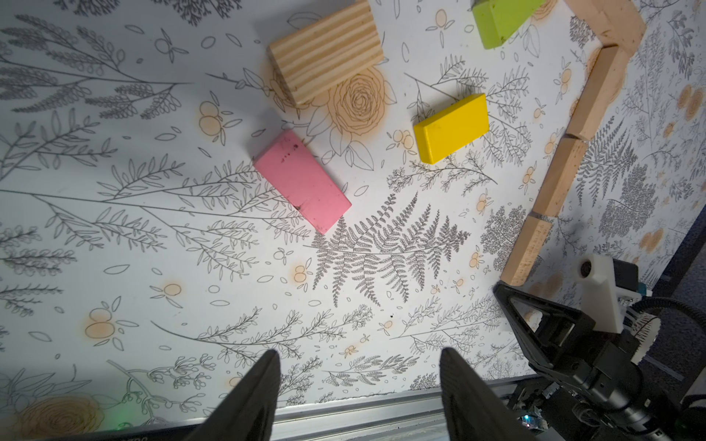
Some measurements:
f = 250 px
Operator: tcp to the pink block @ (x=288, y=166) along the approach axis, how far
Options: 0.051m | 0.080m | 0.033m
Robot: 0.080m
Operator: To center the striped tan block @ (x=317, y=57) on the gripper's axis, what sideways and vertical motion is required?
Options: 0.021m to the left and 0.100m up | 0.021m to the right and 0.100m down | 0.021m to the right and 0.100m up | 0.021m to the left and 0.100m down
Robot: 0.021m to the left and 0.100m up
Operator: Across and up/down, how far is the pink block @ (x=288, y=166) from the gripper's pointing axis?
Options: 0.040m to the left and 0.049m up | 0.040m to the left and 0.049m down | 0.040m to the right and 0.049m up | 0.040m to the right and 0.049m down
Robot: 0.040m to the left and 0.049m up
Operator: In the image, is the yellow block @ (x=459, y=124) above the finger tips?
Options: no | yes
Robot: yes
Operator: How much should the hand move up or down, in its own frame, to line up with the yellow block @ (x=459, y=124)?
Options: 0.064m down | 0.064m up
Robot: 0.064m up
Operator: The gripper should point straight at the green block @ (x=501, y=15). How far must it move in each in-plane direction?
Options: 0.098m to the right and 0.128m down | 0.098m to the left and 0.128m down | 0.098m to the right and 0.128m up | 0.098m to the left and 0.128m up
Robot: 0.098m to the right and 0.128m up
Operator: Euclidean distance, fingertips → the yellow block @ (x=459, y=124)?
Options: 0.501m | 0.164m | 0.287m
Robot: 0.164m
